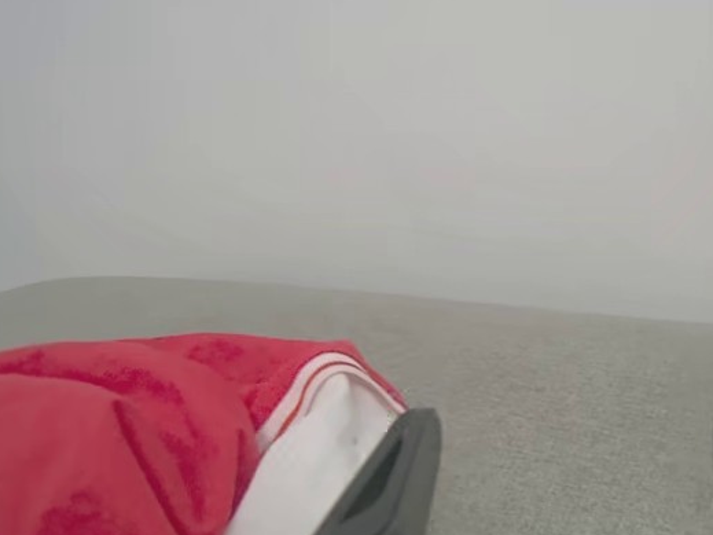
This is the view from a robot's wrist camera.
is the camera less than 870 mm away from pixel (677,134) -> yes
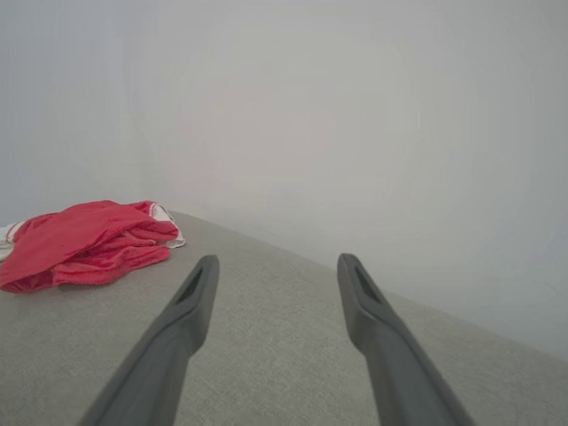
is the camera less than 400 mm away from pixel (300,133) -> no
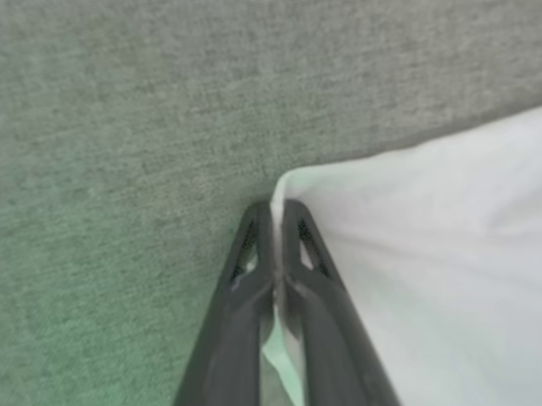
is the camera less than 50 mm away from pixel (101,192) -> no
